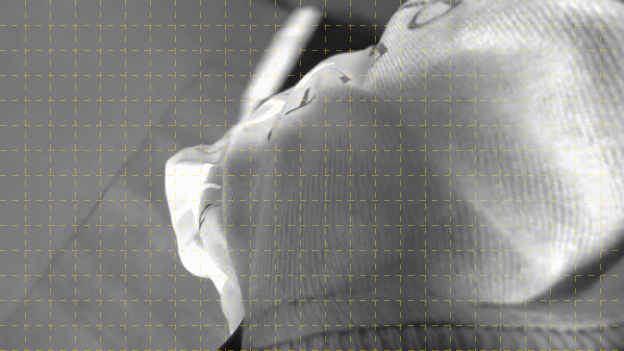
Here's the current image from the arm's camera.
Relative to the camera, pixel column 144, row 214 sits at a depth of 460 millimetres.
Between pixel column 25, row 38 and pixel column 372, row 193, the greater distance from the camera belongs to pixel column 25, row 38.
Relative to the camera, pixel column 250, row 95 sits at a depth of 423 millimetres.
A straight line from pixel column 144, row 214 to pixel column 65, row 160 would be 120 millimetres long.
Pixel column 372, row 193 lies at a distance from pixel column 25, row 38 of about 408 millimetres.
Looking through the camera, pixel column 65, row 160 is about 411 millimetres away.
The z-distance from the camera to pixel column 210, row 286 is 415 millimetres.
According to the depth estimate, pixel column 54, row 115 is 371 millimetres from the camera.
